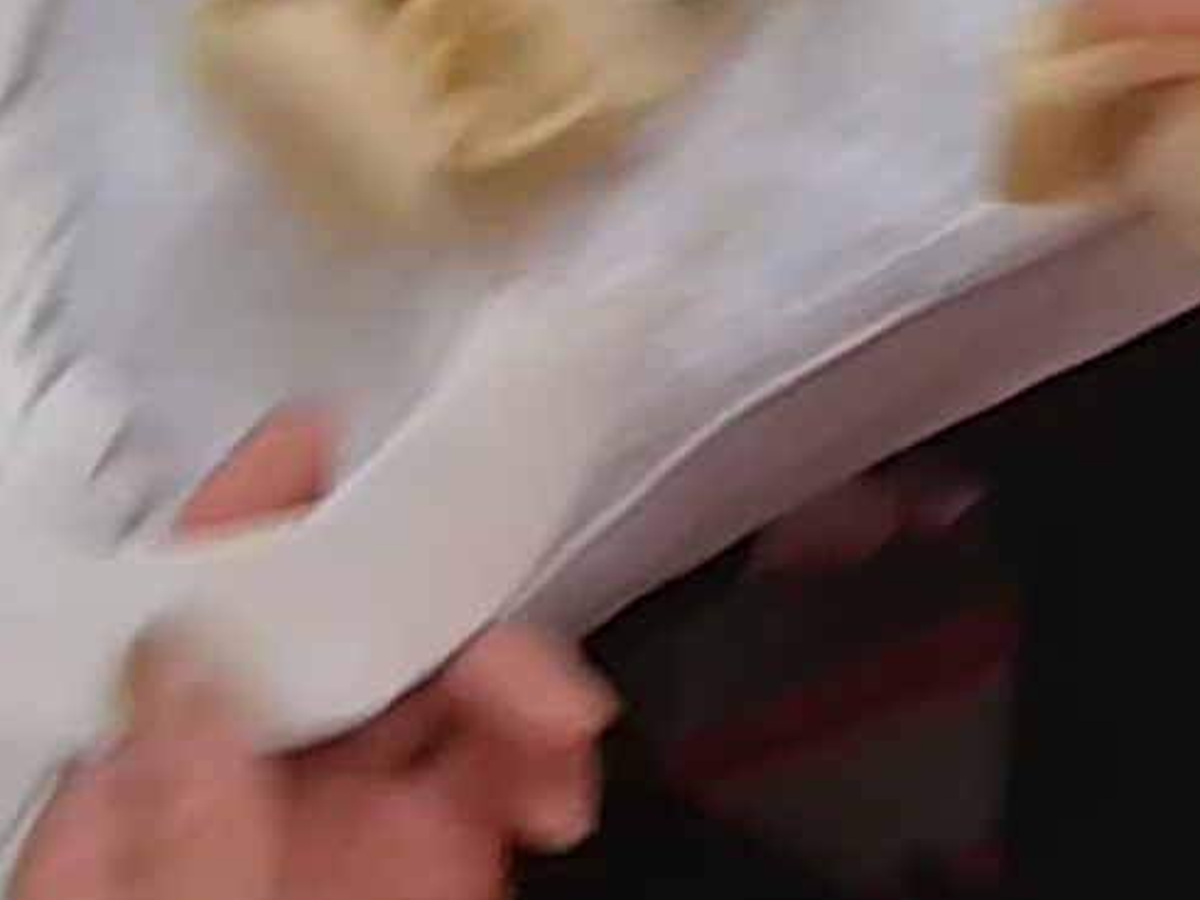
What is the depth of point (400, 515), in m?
0.255
